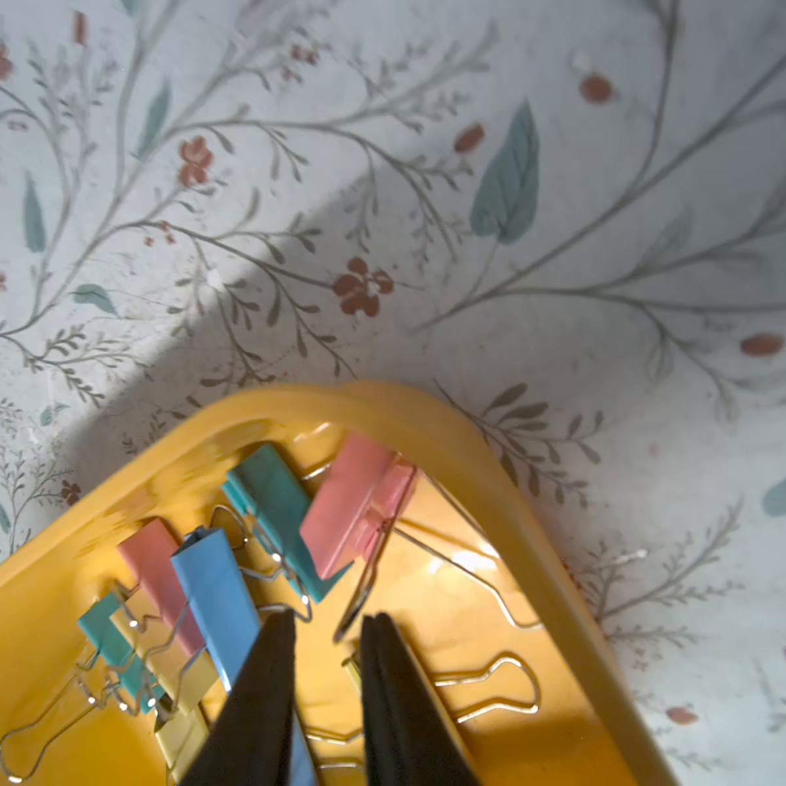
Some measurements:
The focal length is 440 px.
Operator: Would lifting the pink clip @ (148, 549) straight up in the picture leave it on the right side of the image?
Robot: no
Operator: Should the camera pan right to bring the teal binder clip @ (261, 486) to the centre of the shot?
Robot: no
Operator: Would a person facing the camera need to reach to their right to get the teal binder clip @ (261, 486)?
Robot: yes
